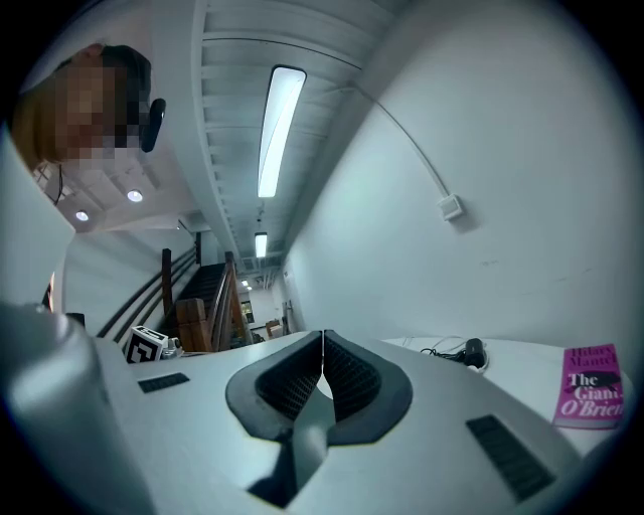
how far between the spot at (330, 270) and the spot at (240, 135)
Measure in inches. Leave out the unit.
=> 63.4
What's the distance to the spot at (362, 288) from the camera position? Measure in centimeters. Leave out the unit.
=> 118.6
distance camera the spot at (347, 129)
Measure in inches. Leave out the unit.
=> 39.8
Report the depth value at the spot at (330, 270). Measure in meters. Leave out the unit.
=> 1.656
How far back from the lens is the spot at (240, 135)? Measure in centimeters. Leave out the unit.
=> 105.6
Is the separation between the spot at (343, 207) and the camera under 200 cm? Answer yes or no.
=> yes
